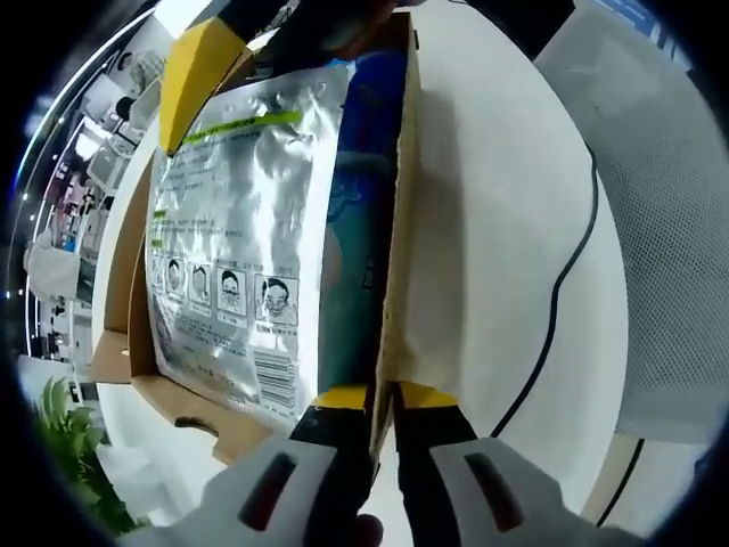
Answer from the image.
pixel (286, 165) depth (millimeters) ... 104
camera-to-pixel (484, 357) distance (millimeters) ... 128
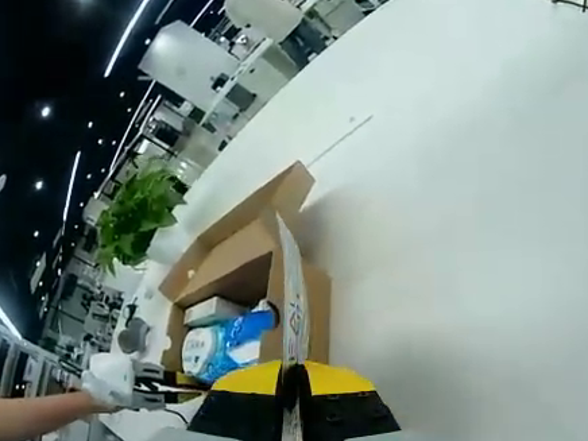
pixel (153, 358) depth (millimeters) ... 682
camera-to-pixel (397, 30) distance (millimeters) ... 554
